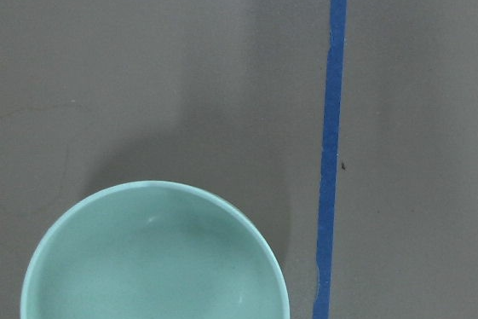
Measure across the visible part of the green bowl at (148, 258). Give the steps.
Actual span: about 12.1 cm
Edge pixels: (31, 258), (274, 258)
Apparent span = 274 - 31 = 243 px
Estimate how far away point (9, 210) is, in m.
0.255
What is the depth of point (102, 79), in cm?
25.2
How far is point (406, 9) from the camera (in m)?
0.244
